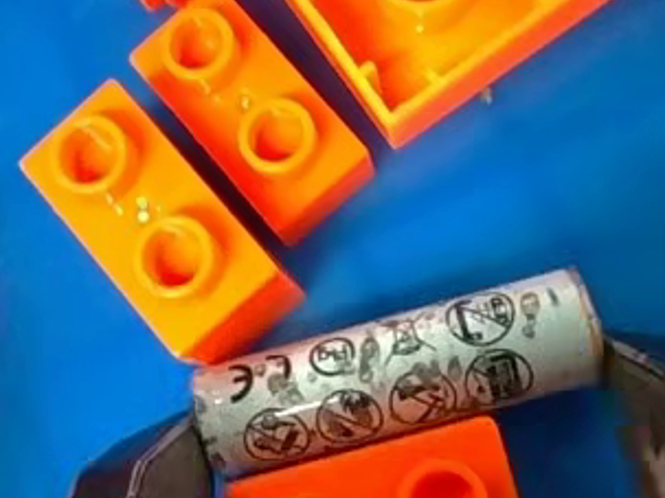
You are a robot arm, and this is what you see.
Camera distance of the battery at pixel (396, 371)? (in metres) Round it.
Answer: roughly 0.10 m
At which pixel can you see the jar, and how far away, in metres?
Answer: I don't see a jar.
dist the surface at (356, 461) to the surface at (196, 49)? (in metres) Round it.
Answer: roughly 0.06 m
